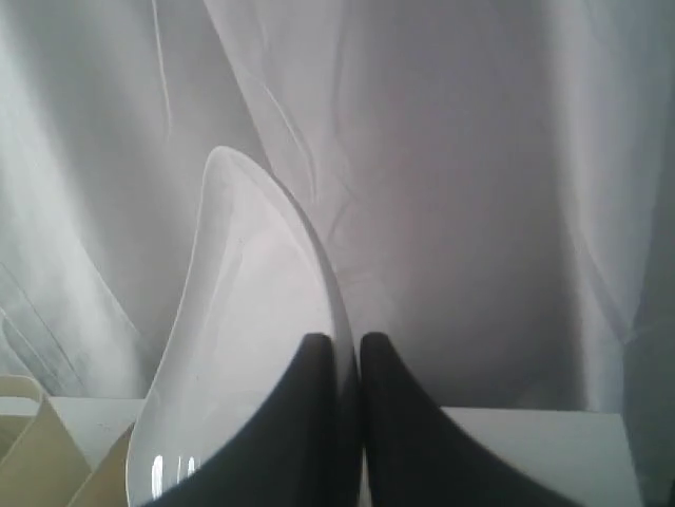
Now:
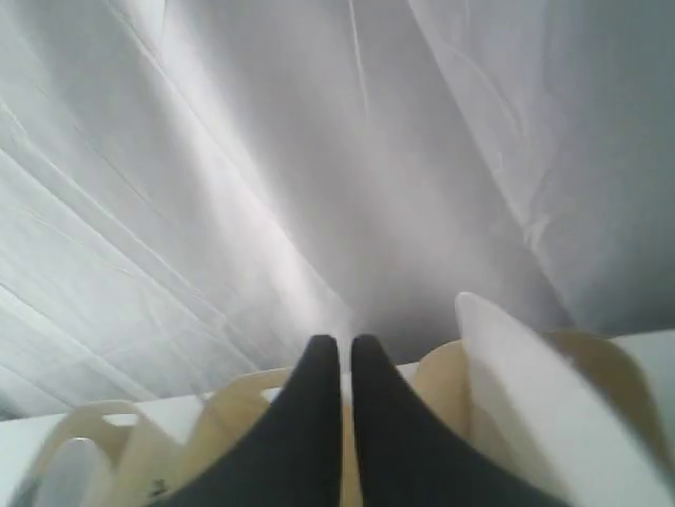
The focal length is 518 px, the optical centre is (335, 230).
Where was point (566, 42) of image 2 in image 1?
[355, 95]
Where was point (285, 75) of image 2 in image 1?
[83, 56]
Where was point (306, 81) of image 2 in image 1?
[105, 69]
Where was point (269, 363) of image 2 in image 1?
[49, 376]
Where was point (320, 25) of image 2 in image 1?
[121, 13]
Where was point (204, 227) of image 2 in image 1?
out of view
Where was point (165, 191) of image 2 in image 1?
out of view
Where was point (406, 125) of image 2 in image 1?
[206, 141]
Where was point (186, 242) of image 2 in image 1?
out of view
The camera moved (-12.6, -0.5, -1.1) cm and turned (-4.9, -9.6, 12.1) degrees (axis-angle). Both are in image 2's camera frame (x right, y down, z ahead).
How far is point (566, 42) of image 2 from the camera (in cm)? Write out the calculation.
In image 1: (355, 95)
Lens distortion: small
Corrected for the turn = (355, 95) rotated by (4.9, 9.6, -12.1) degrees = (409, 33)
Shift in x = 409 - 566 = -157 px
Pixels from centre = 409 - 335 = 74 px
Depth = (focal length × move right - pixels from centre × move ahead) / shift = (518 × (-12.6) - 74 × (-1.1)) / (-157) = (-6526.8 - (-81.4)) / (-157) = -6445.4 / (-157) = 41.1 cm
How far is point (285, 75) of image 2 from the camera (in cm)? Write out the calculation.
In image 1: (83, 56)
Lens distortion: small
Corrected for the turn = (83, 56) rotated by (4.9, 9.6, -12.1) degrees = (144, 66)
Shift in x = 144 - 285 = -141 px
Pixels from centre = 144 - 335 = -191 px
Depth = (focal length × move right - pixels from centre × move ahead) / shift = (518 × (-12.6) - (-191) × (-1.1)) / (-141) = (-6526.8 - 210.1) / (-141) = -6736.9 / (-141) = 47.8 cm
